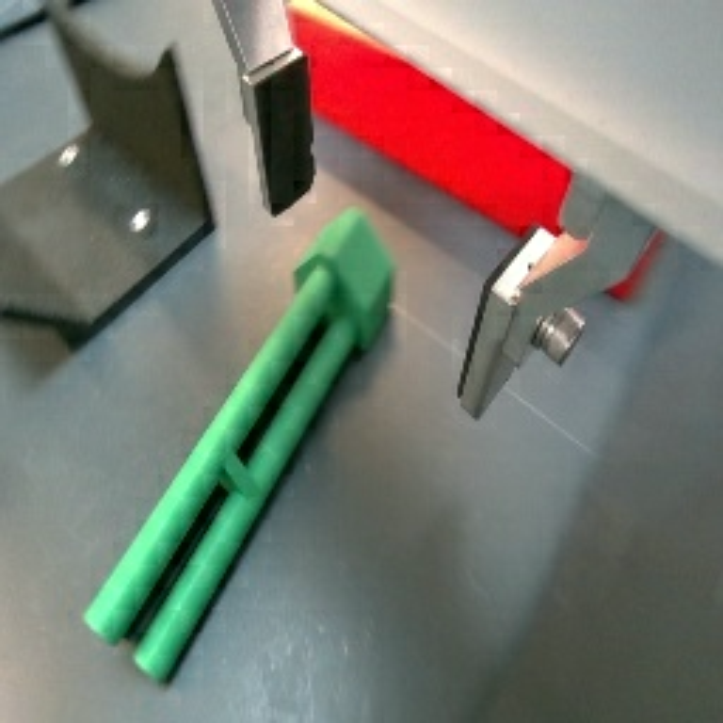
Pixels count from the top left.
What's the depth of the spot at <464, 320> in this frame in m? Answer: 0.213
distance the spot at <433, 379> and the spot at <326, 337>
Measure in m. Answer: 0.050
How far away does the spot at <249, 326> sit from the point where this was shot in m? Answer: 0.214
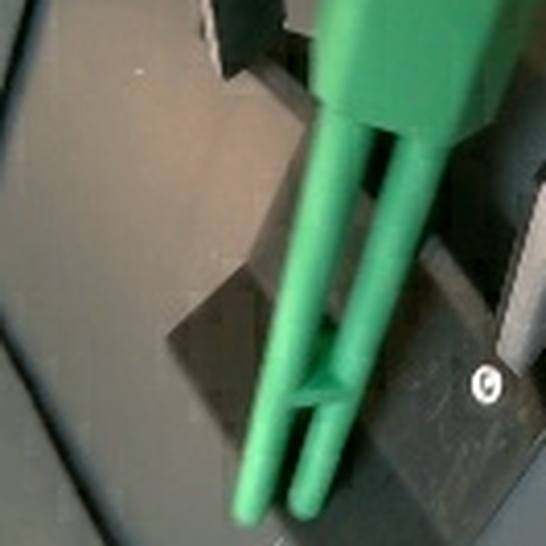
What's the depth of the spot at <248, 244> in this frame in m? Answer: 0.271
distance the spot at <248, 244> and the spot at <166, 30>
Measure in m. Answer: 0.083
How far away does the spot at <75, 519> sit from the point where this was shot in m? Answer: 0.341
